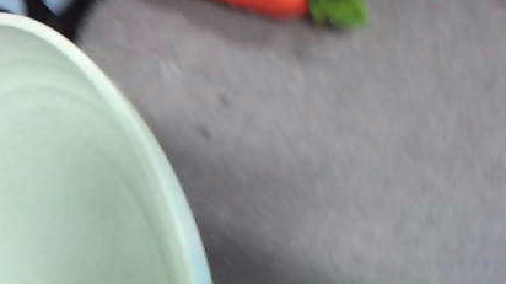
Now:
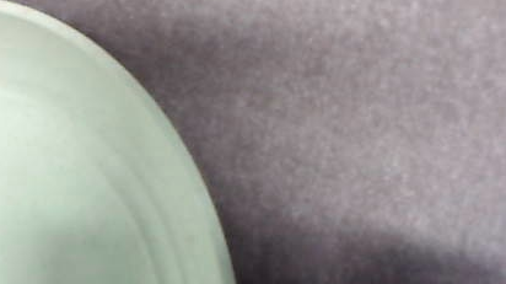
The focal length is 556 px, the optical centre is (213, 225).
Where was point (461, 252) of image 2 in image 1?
out of view
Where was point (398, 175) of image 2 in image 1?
out of view
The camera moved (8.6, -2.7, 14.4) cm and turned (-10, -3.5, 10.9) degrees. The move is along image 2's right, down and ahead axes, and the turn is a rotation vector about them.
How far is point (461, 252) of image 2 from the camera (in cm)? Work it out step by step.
In image 1: out of view, so can't triangulate
Depth by eye ≈ 12.7 cm
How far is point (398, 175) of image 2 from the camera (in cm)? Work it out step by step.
In image 1: out of view, so can't triangulate
Depth by eye ≈ 13.3 cm
